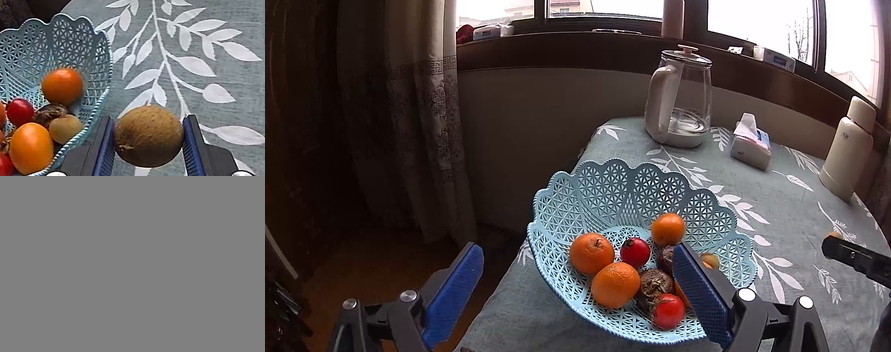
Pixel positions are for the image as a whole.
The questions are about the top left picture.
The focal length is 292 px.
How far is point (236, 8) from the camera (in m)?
0.30
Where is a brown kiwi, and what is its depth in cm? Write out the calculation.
Location: (148, 136)
Endpoints: (146, 104), (150, 168)
Size in the image = sqrt((150 - 146)^2 + (168 - 104)^2) = 64 px
Real size: about 2.6 cm
Depth = focal length * real size / size in the image = 292 * 2.6 / 64 = 11.9 cm
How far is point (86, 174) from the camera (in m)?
0.08
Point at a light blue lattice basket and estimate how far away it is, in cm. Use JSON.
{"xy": [19, 50], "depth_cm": 33.6}
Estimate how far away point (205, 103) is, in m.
0.23
